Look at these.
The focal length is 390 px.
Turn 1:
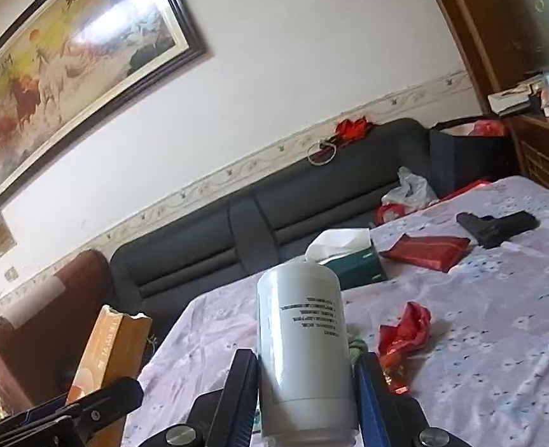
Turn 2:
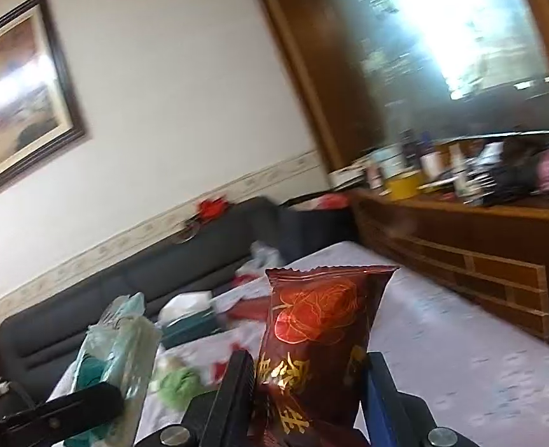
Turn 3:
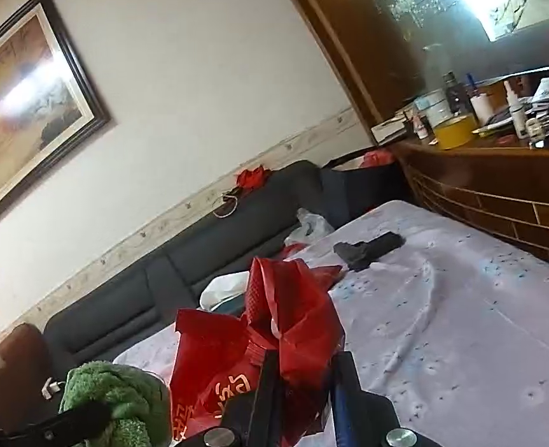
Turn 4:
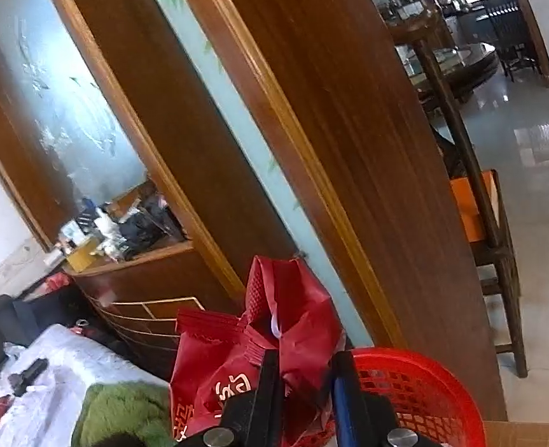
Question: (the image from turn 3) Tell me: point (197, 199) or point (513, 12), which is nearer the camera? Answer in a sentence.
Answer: Point (513, 12) is closer to the camera.

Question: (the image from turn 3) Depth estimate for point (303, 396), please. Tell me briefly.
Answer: Maybe 10.0 cm.

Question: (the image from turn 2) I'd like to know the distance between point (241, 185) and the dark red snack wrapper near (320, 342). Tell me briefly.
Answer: roughly 201.3 cm

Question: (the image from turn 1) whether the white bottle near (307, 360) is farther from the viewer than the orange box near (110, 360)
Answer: Nope.

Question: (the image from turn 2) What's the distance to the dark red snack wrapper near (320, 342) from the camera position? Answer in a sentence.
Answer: The depth is 9.7 cm.

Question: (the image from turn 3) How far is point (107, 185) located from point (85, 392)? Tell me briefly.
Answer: Close to 199.2 cm.

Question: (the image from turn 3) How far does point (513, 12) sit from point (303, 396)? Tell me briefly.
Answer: Around 84.8 cm.

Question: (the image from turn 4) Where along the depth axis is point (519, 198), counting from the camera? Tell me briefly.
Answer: About 173.7 cm.

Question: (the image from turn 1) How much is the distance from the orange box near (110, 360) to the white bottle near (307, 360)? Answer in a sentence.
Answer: It comes to 14.6 cm.

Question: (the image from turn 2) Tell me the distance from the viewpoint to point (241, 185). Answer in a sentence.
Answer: The depth is 208.7 cm.

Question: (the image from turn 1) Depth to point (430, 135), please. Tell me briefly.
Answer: 142.8 cm or so.

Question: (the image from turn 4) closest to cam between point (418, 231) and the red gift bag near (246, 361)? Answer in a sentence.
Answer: The red gift bag near (246, 361) is closer to the camera.

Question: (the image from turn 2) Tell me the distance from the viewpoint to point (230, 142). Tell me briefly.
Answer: About 206.6 cm from the camera.

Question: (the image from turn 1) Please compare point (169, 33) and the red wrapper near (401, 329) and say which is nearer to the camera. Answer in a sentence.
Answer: It's the red wrapper near (401, 329).

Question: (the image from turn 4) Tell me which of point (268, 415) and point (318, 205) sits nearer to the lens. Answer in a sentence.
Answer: I'd say point (268, 415).

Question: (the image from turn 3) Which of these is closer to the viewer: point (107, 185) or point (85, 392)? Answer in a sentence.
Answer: Point (85, 392) is the nearer one.

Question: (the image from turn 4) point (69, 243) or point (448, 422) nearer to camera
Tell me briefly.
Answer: Closer: point (448, 422)

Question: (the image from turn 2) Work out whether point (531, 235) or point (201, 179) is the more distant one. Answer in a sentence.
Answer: Point (201, 179) is further.

